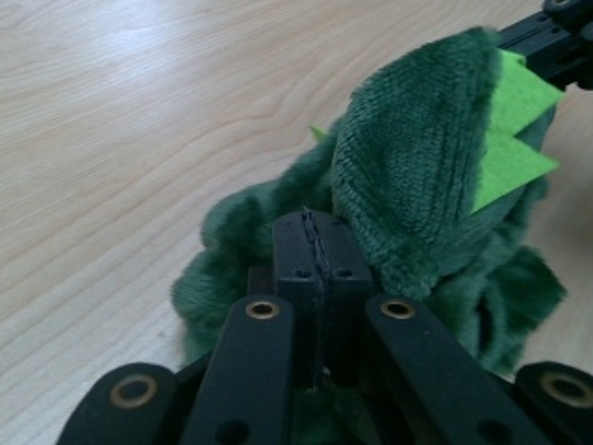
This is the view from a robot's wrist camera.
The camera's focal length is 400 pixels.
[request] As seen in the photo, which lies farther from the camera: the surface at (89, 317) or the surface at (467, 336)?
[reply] the surface at (89, 317)
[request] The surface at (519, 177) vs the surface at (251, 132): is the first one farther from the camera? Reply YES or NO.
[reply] NO
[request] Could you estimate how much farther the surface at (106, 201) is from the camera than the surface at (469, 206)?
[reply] 8.2 centimeters
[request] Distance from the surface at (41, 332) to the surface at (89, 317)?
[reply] 1.8 centimeters
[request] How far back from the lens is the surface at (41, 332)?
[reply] 14.8 centimeters
